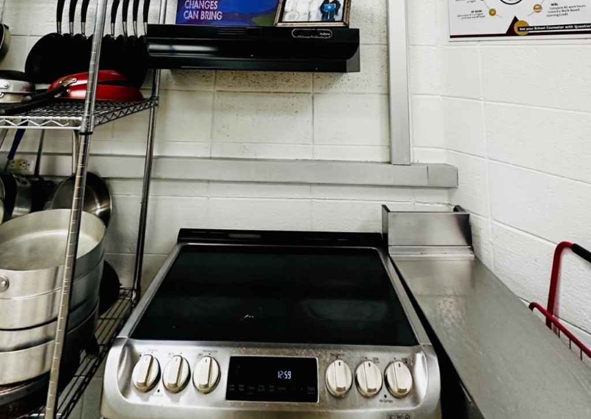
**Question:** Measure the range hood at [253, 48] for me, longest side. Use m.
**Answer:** 0.686

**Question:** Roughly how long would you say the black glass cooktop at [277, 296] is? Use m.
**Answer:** 0.727

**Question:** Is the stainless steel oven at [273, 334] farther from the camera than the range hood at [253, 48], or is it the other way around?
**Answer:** range hood

